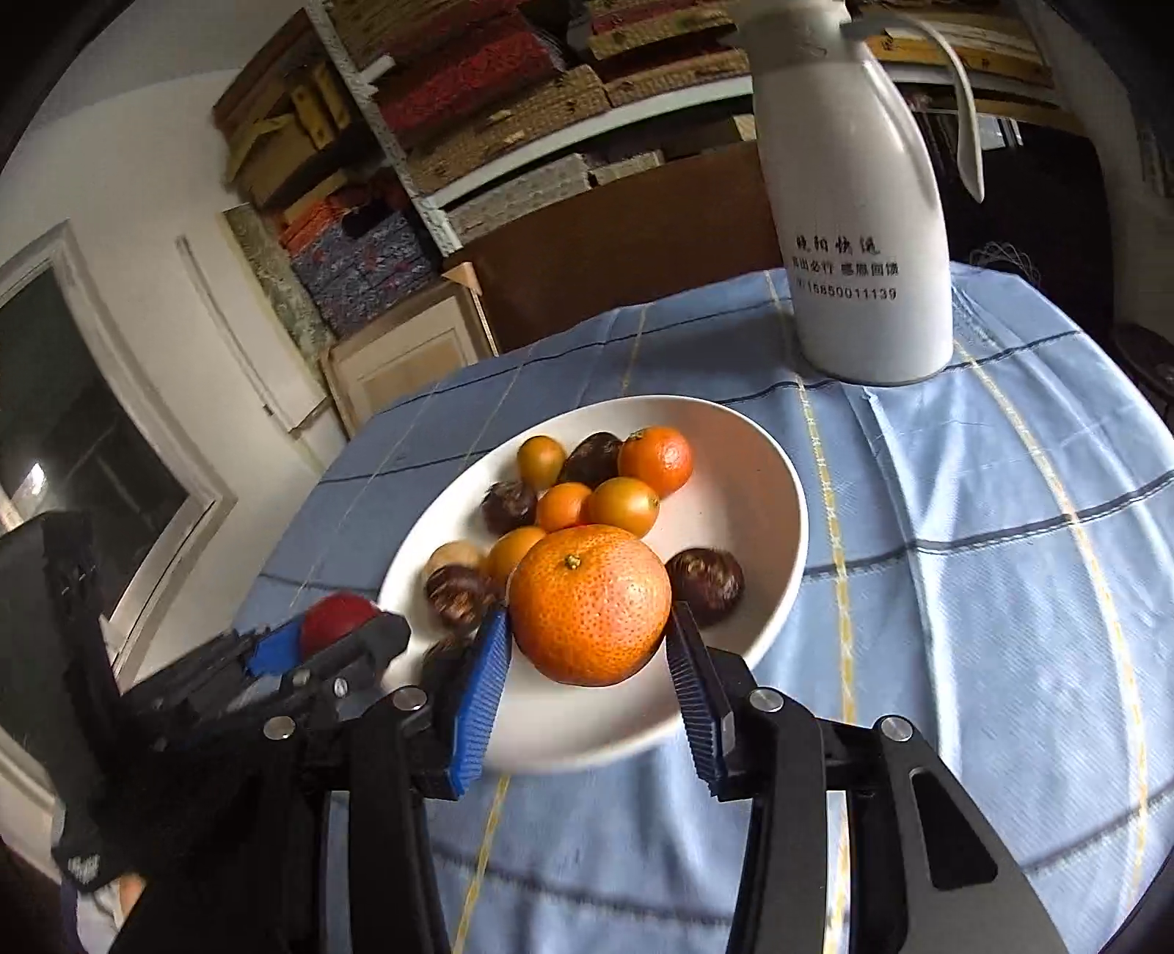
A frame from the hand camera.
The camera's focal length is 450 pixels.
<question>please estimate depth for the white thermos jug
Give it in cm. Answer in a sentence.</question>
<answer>From the viewpoint of this photo, the white thermos jug is 18.3 cm away.</answer>
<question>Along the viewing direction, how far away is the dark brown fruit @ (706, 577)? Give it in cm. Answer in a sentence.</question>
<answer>In this image, the depth of the dark brown fruit @ (706, 577) is roughly 19.5 cm.</answer>
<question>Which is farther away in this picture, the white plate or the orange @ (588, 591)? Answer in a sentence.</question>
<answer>Given the white plate and the orange @ (588, 591), the farther one from the lens is the white plate.</answer>
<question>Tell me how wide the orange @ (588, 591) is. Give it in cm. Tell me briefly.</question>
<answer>The breadth of the orange @ (588, 591) is about 4.4 cm.</answer>
